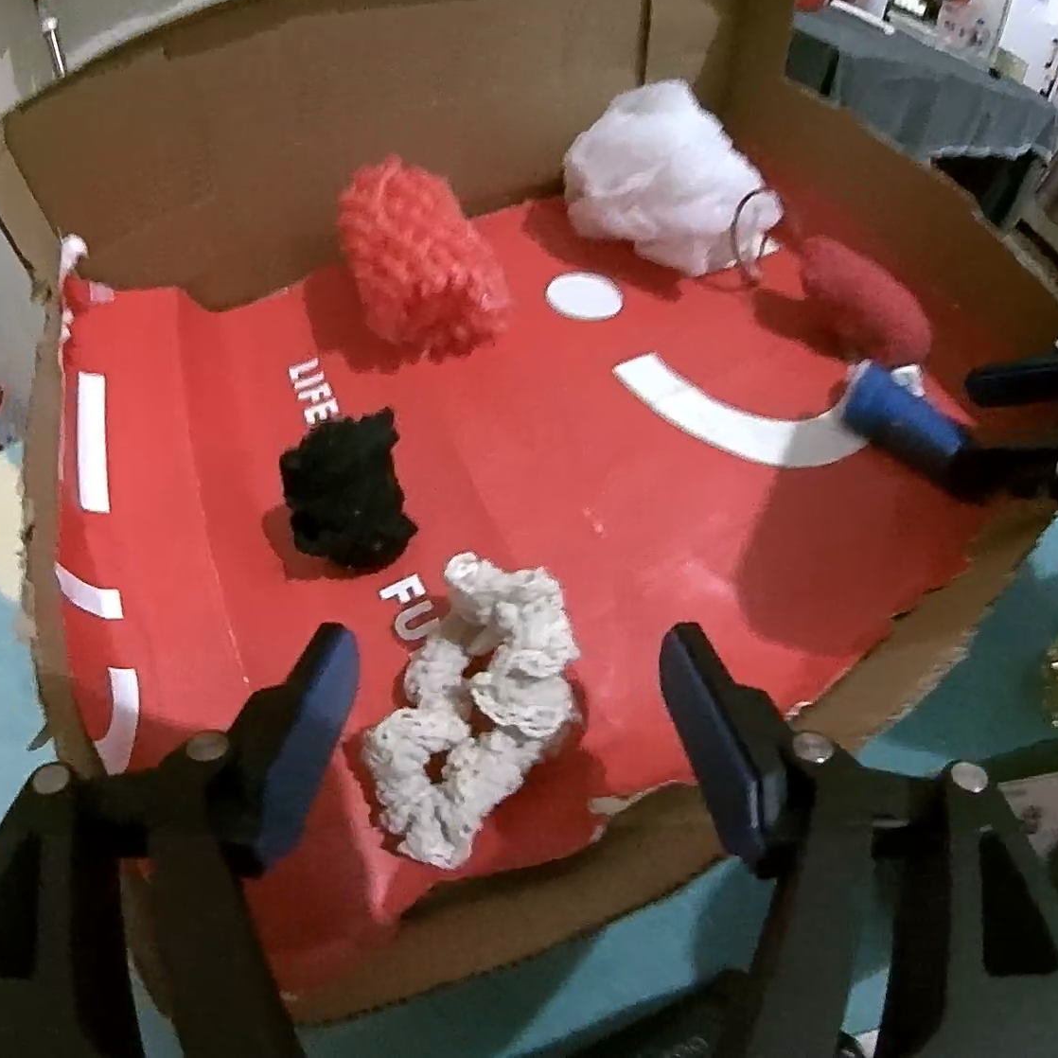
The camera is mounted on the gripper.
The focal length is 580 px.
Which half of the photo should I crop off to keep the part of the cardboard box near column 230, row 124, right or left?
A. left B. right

B

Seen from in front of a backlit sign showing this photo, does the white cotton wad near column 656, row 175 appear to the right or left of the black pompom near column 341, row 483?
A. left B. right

B

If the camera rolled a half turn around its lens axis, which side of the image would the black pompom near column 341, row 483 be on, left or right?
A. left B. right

B

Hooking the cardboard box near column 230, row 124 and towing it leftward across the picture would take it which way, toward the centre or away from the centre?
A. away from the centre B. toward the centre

A

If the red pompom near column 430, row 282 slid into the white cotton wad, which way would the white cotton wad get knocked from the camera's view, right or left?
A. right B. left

A

